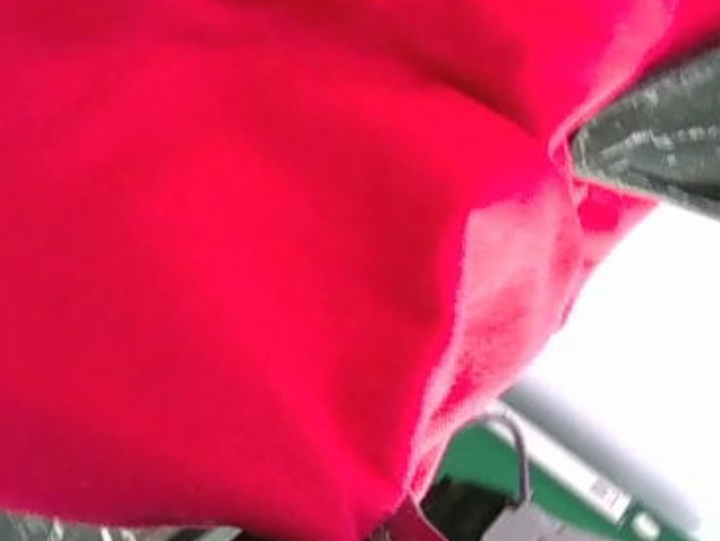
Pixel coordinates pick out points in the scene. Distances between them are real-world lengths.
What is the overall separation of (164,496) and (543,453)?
0.75 meters

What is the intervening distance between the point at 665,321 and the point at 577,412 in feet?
0.52

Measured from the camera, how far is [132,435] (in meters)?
0.11

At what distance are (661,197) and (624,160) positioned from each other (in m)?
0.01

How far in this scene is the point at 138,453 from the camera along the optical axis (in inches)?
4.11

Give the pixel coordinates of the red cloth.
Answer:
[164, 193]

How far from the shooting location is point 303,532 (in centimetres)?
9.6

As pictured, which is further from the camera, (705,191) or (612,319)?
(612,319)

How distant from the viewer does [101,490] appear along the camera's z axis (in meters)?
0.10

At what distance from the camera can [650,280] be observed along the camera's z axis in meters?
0.72

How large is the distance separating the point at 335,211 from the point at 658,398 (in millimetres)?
723

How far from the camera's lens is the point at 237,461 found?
10.3cm

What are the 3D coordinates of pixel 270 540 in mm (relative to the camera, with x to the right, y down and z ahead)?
(-11, 33, 92)

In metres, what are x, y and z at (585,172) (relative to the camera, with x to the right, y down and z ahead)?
(0.048, -0.021, 0.168)

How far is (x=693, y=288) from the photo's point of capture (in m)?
0.70

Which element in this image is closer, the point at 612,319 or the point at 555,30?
the point at 555,30

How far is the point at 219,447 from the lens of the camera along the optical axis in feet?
0.34
